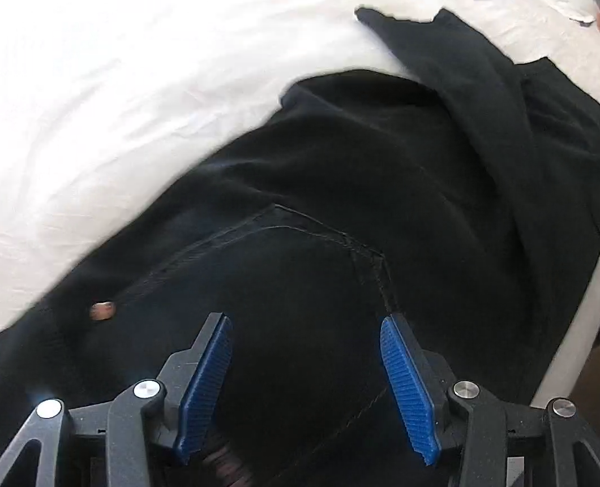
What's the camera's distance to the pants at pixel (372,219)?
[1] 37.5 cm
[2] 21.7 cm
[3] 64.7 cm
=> 2
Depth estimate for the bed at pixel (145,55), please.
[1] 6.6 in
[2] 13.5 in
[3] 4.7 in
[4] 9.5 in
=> 2
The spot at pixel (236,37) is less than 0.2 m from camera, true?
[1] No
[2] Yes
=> 1
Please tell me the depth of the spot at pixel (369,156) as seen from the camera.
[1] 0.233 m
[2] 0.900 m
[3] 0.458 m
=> 1
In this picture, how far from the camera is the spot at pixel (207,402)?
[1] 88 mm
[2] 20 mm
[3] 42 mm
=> 1
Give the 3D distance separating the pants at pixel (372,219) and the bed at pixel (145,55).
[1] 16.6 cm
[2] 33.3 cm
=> 2
